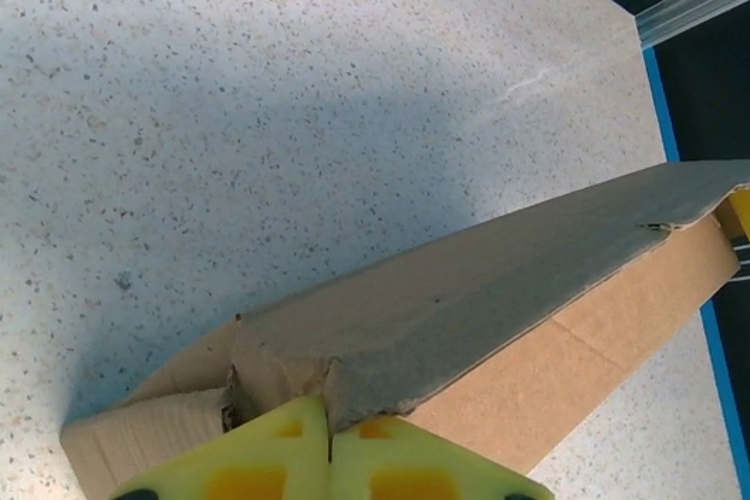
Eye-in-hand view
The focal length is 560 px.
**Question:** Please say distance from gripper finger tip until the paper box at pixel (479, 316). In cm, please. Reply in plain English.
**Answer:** Right now, the paper box at pixel (479, 316) is 4.8 centimetres from the gripper tips.

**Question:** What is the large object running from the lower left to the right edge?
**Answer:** It is a brown cardboard box.

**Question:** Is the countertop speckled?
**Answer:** Yes, it is.

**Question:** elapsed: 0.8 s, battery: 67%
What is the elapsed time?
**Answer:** 0.8 s

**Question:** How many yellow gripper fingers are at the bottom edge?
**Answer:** Two.

